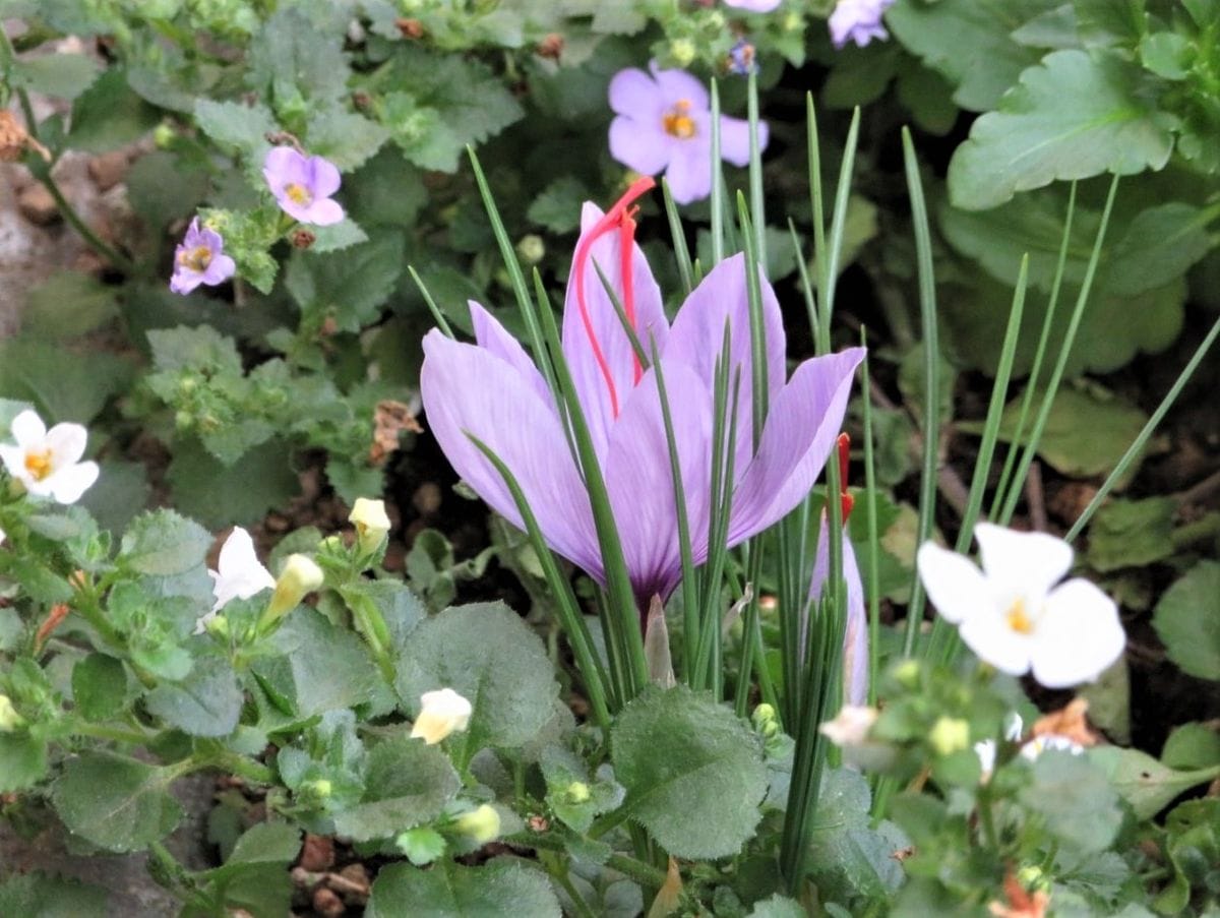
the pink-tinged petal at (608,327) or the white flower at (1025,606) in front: The white flower.
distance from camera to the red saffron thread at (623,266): 26.6 cm.
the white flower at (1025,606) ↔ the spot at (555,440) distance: 7.0 cm.
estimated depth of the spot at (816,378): 24.8 cm.
